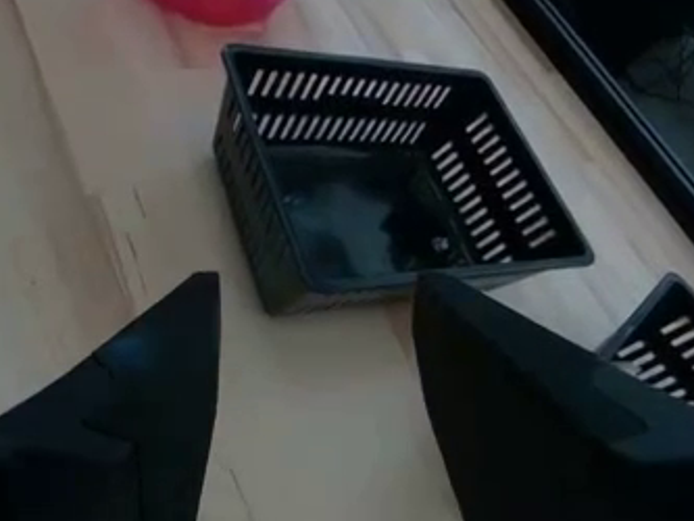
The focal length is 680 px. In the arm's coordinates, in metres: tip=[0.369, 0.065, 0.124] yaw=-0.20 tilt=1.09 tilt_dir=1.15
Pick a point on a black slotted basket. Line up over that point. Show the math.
Black slotted basket: at (388, 186)
Where the gripper would land: (105, 503)
Error right in the image ≈ 0.124 m
Error up in the image ≈ 0.162 m
Image right, in the arm's axes = (cos(yaw), sin(yaw)) = (cos(-0.20), sin(-0.20)) = (0.980, -0.199)
Image up, in the arm's axes = (-sin(yaw), cos(yaw)) = (0.199, 0.980)
Move = error right × image right + error up × image up = 0.124 × (0.980, -0.199) + 0.162 × (0.199, 0.980) = (0.154, 0.134) m
New position = tip + move = (0.369, 0.065) + (0.154, 0.134) = (0.523, 0.199) m
Length of the move = √(0.154² + 0.134²) = 0.204 m
Lined up before the move (within 0.02 m)? 0.204 ≥ 0.02, so no
